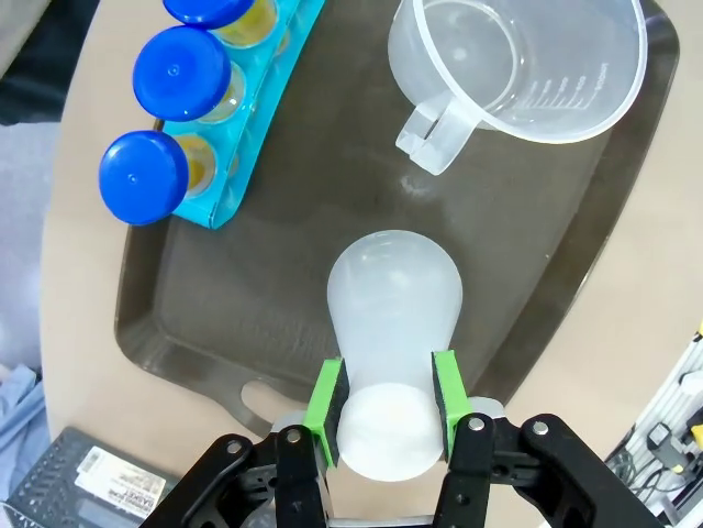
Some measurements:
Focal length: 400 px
Prompt: How much further away from here is point x=42, y=298 than point x=431, y=246 (cm)? Just the number.
Response: 4.1

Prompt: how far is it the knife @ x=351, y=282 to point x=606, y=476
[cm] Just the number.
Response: no knife in this image

Prompt: Locate the printed label and estimate the distance from the camera (cm).
Response: x=111, y=476, 29.5 centimeters

